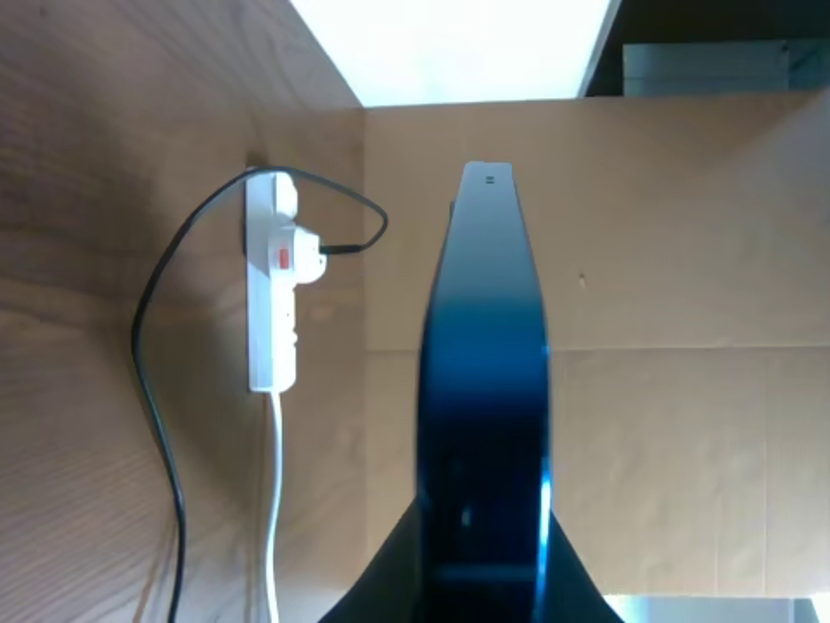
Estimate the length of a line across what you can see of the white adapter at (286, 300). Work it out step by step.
True span: about 20.3 cm
Edges: (286, 175), (286, 388)
Apparent span = 388 - 175 = 213 px
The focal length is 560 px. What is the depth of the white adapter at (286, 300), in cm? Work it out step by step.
Depth = focal length * true span / apparent span = 560 * 20.3 / 213 = 53.4 cm
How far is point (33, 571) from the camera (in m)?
0.276
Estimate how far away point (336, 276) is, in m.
0.799
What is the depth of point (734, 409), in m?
0.910
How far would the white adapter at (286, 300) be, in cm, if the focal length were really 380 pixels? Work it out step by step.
Depth = focal length * true span / apparent span = 380 * 20.3 / 213 = 36.2 cm
